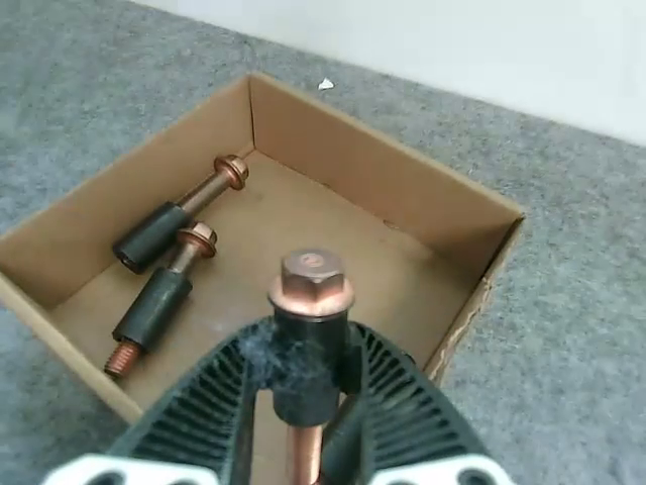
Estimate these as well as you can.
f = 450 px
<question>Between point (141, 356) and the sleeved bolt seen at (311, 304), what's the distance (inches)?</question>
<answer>4.9</answer>
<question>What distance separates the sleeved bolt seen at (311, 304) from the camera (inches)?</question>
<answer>3.9</answer>
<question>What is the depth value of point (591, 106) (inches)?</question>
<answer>11.5</answer>
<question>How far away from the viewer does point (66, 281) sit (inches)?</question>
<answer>7.9</answer>
